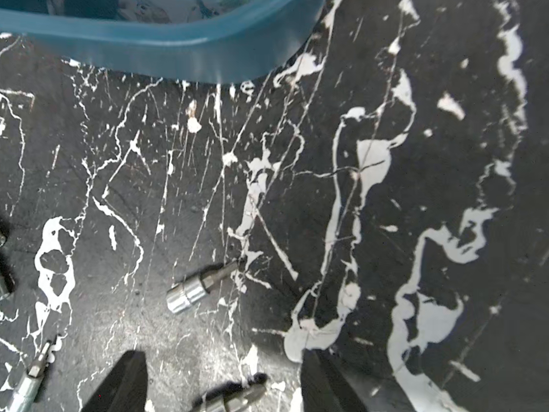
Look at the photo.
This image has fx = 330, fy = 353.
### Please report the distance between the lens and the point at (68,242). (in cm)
About 15.5 cm.

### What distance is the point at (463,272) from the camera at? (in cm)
About 14.2 cm.

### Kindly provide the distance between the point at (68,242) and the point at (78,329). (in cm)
About 4.1 cm.

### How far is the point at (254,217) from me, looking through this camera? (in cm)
About 14.8 cm.

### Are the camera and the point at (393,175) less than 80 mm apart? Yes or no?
No.

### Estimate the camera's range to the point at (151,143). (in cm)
About 15.2 cm.

